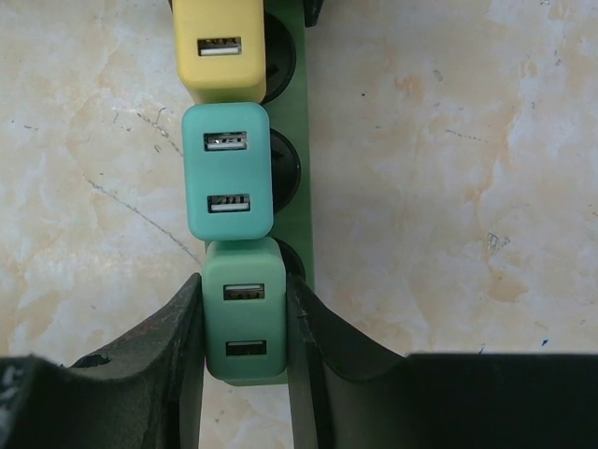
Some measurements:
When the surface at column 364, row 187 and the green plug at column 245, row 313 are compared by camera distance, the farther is the surface at column 364, row 187.
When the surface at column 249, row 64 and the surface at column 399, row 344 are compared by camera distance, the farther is the surface at column 399, row 344.
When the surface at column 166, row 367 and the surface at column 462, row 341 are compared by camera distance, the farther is the surface at column 462, row 341.
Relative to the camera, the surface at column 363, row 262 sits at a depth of 8.1 in.
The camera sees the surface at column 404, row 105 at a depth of 7.8 in.
